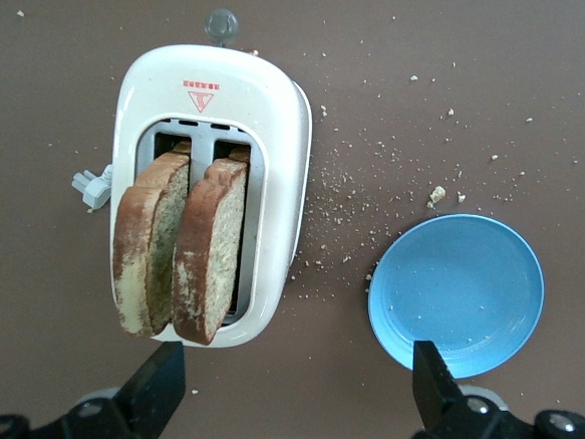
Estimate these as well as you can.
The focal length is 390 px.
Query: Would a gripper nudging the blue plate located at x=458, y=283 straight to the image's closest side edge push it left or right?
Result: right
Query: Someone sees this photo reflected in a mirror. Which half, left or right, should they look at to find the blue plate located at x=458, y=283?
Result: left
